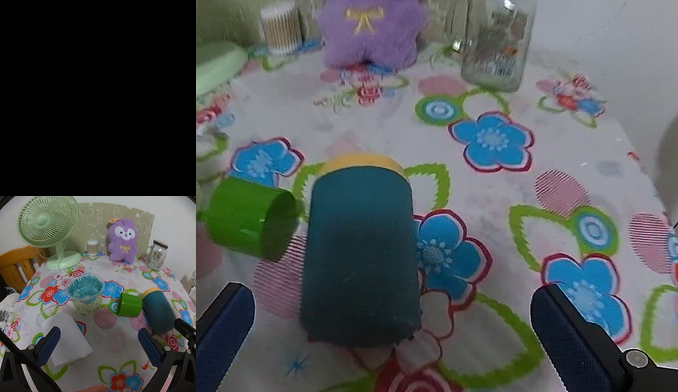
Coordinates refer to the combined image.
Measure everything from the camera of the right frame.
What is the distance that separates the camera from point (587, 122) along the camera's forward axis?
1.184 feet

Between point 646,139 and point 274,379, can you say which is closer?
point 274,379

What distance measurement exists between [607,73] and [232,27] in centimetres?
65.3

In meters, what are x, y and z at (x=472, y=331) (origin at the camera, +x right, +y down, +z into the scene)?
(0.024, 0.083, 0.194)

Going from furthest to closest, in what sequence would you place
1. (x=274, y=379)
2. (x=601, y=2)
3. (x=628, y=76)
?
(x=628, y=76)
(x=601, y=2)
(x=274, y=379)

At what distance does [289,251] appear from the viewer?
21.8 centimetres

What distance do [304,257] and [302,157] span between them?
0.449ft

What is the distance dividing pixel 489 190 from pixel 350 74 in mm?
239

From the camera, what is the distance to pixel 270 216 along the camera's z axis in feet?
0.62

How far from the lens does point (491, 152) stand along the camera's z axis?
0.31 meters

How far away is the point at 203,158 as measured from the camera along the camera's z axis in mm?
273

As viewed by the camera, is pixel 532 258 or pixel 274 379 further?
pixel 532 258

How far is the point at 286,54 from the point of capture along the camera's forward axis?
0.43 m

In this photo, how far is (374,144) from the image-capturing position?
0.30m

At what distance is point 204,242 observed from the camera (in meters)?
0.21

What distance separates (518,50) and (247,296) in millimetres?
348

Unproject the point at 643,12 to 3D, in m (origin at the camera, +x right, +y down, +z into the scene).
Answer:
(0.359, -0.300, 0.417)
